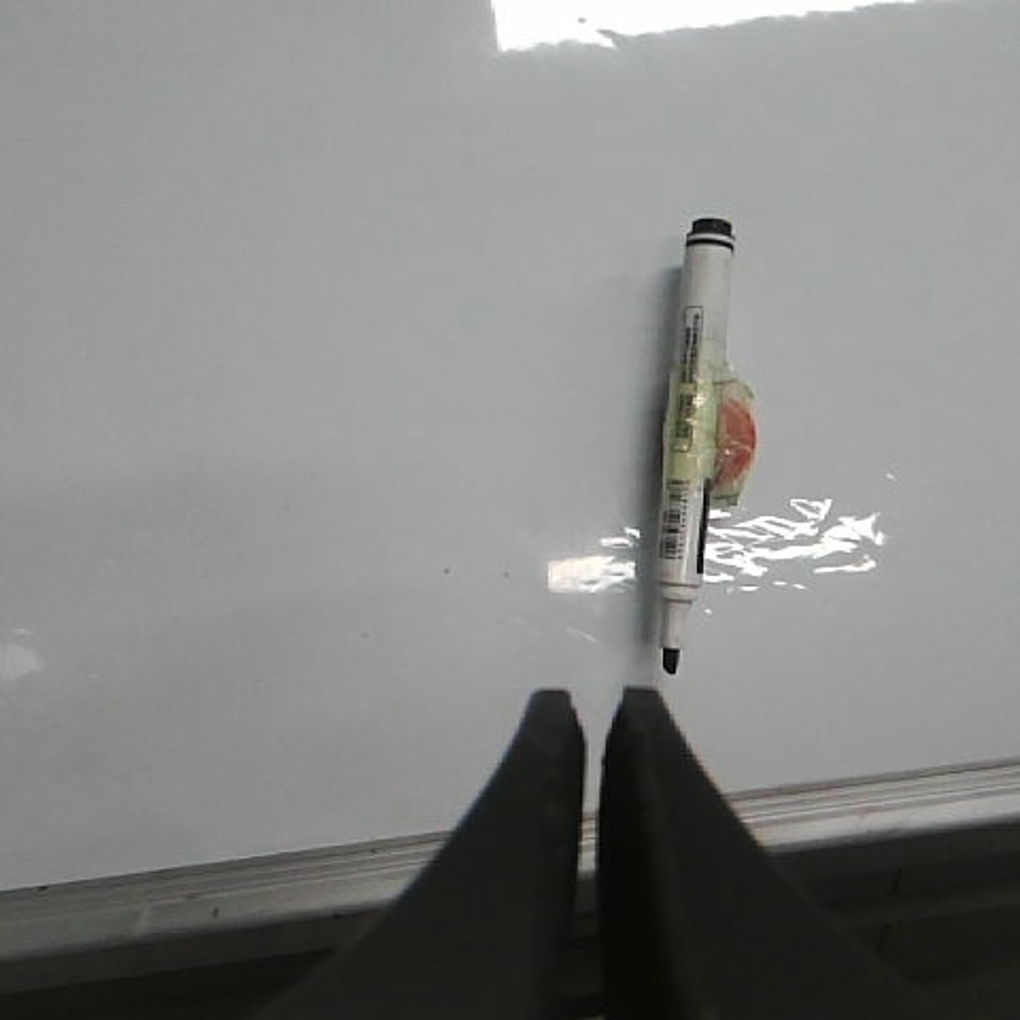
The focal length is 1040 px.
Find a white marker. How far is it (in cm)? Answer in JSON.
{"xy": [706, 281], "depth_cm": 31.8}
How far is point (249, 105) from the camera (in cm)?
32.5
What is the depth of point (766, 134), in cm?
34.4
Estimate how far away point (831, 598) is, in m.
0.34
